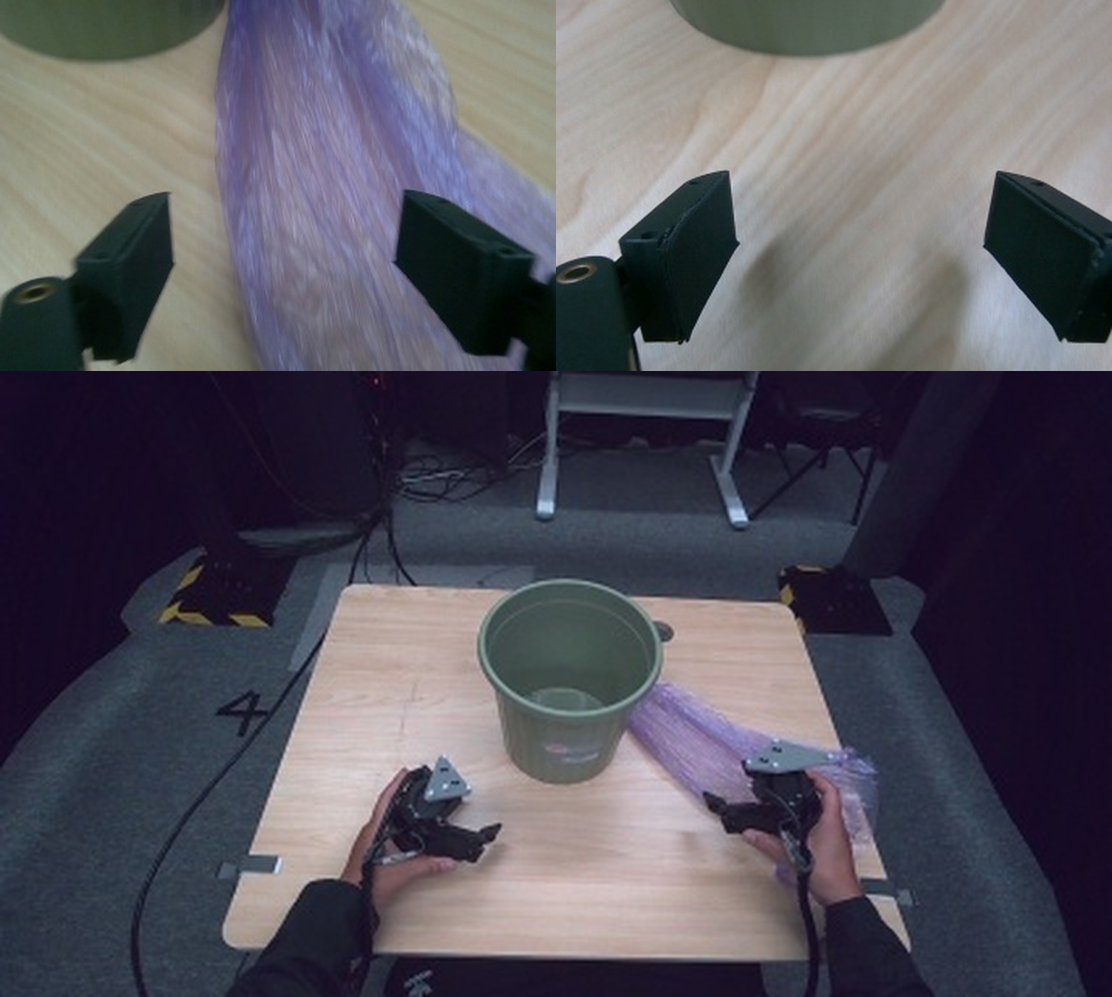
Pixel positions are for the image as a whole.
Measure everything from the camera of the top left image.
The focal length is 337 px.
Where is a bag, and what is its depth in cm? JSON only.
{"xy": [331, 203], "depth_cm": 15.7}
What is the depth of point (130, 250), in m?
0.07
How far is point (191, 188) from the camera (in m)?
0.16
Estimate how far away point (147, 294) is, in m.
0.08
